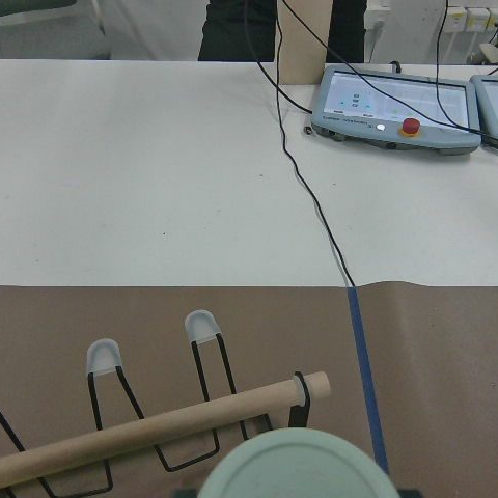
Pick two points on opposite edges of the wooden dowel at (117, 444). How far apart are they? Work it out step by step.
Actual size ≈ 1.4 cm
Endpoints: (112, 427), (120, 454)
Apparent size = √((120 − 112)² + (454 − 427)²) = 28 px
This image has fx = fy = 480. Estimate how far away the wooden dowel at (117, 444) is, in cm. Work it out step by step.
Distance = focal length × actual size ÷ apparent size = 480 × 1.4 ÷ 28 = 24.0 cm
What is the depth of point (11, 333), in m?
0.48
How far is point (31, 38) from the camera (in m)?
1.87
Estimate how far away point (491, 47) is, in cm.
137.6
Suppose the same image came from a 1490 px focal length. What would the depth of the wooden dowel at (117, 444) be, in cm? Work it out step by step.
Distance = focal length × actual size ÷ apparent size = 1490 × 1.4 ÷ 28 = 74.5 cm
